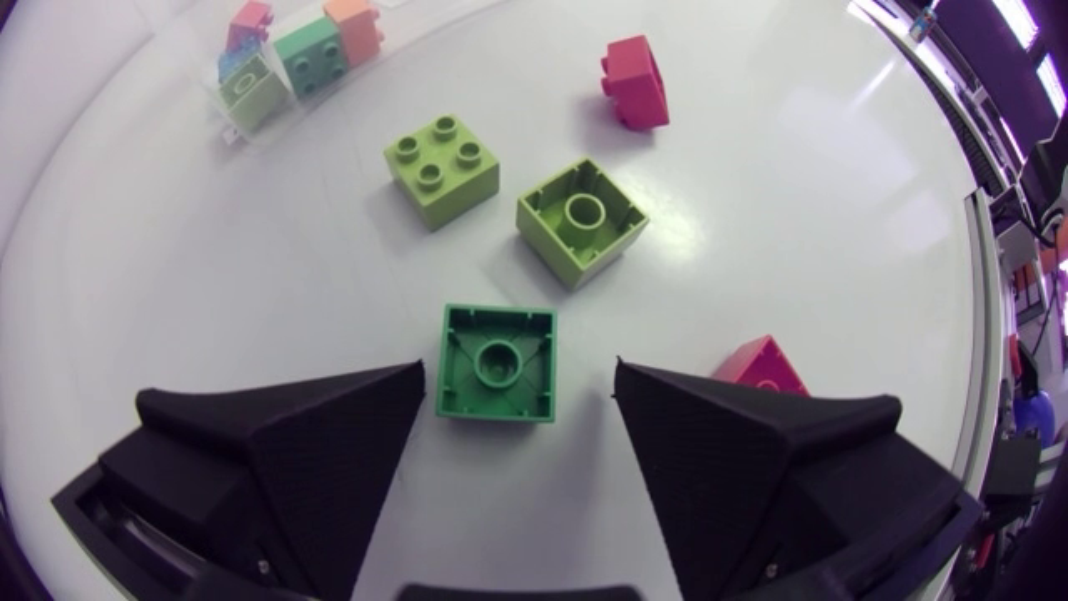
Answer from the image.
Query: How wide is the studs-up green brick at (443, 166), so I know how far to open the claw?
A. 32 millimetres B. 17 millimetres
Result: A
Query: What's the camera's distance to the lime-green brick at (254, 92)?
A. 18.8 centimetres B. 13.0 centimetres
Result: B
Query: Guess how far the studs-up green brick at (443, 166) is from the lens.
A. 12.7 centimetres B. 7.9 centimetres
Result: A
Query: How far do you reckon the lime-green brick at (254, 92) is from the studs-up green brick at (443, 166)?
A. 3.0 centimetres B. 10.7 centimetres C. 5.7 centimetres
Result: B
